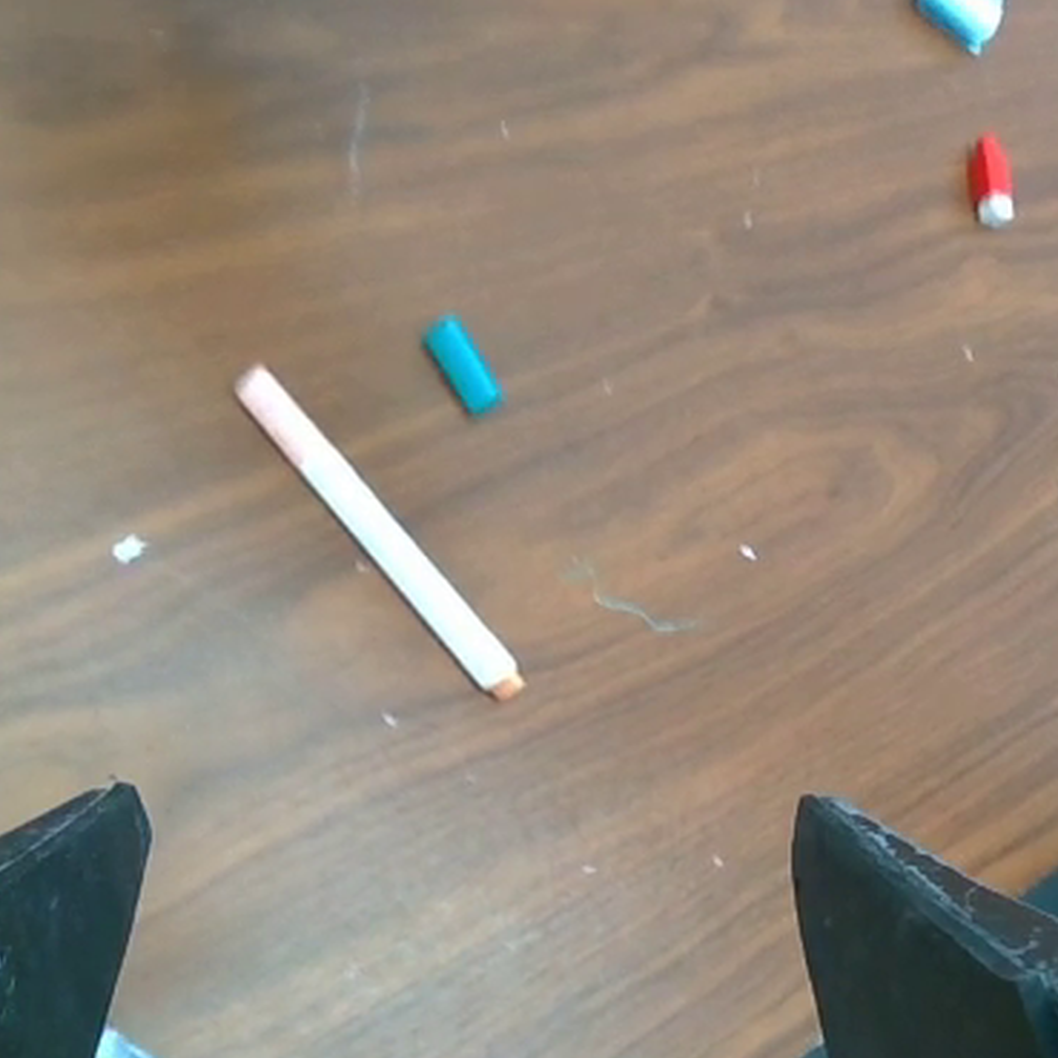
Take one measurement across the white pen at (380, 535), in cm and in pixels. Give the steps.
True size ≈ 12.4 cm
Edges: (244, 373), (514, 694)
Size in the image = √((514 − 244)² + (694 − 373)²) = 419 px
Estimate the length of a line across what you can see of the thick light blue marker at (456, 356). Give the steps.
True size ≈ 3.2 cm
Edges: (436, 325), (490, 409)
Size in the image = √((490 − 436)² + (409 − 325)²) = 100 px
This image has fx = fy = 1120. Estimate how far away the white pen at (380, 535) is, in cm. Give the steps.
Distance = focal length × true size / size in the image = 1120 × 12.4 / 419 = 33.1 cm
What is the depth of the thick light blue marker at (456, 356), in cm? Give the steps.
Distance = focal length × true size / size in the image = 1120 × 3.2 / 100 = 35.8 cm
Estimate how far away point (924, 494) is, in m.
0.45
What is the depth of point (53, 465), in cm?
30.4
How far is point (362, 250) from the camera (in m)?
0.36
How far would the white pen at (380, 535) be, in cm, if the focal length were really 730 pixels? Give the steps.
Distance = focal length × true size / size in the image = 730 × 12.4 / 419 = 21.6 cm
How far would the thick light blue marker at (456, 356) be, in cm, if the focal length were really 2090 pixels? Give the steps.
Distance = focal length × true size / size in the image = 2090 × 3.2 / 100 = 66.9 cm
